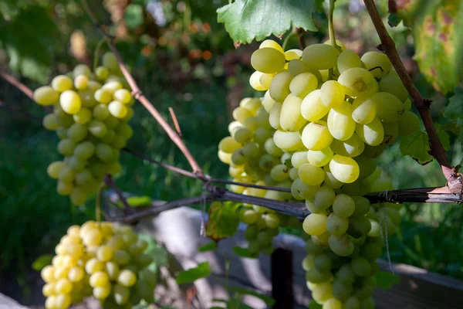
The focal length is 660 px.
### hmm, the grape bunch at (86, 125) or the green grape at (341, 121), which one is actually larger
Reply in plain English.
In real life, the grape bunch.

### I'm curious how wide the green grape at (341, 121) is. A rough figure will do. Reply in plain English.
Looks like 2 centimeters.

### Actual length of the thin twig at (119, 194), please. A rough figure will do. Reply in plain English.
Somewhere around 5 centimeters.

